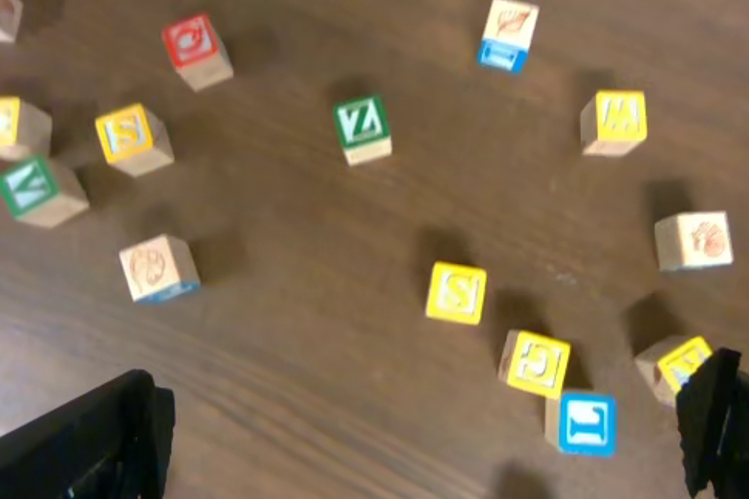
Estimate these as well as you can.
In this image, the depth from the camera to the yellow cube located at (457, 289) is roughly 11 inches.
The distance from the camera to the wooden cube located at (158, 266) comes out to 11 inches.
